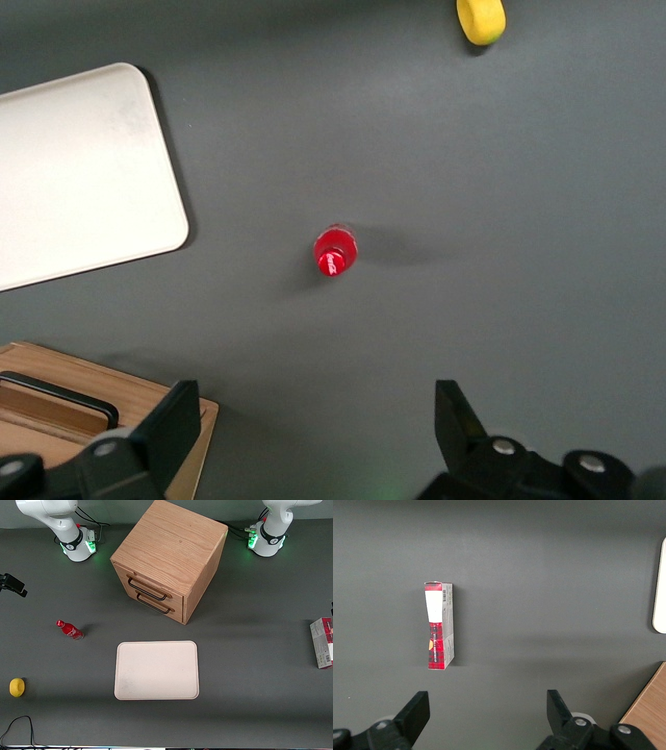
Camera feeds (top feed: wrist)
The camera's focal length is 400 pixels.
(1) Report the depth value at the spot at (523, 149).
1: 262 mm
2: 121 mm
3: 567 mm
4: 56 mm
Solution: 3
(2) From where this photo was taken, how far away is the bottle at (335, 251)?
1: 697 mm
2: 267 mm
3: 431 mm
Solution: 3
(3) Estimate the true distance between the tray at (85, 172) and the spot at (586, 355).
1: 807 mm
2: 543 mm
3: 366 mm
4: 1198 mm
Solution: 1
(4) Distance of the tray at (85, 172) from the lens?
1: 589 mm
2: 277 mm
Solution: 1
